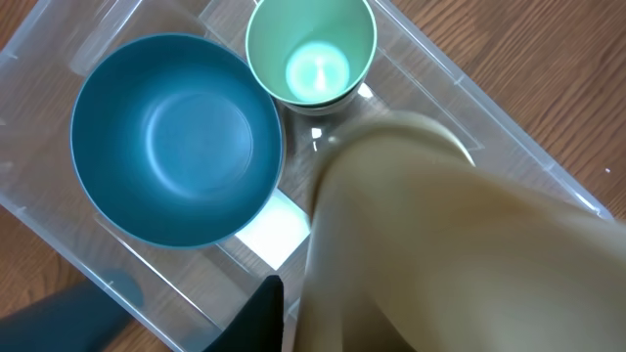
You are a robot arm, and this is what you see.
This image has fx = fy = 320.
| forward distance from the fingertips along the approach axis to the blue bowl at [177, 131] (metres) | 0.226 |
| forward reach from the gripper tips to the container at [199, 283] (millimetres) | 202 |
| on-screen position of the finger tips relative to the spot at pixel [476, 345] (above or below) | above |
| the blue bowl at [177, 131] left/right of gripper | left |
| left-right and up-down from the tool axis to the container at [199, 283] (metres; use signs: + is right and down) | [-0.133, 0.198] |
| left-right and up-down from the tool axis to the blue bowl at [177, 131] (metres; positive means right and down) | [-0.134, 0.024] |
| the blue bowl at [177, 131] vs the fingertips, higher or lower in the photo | higher |
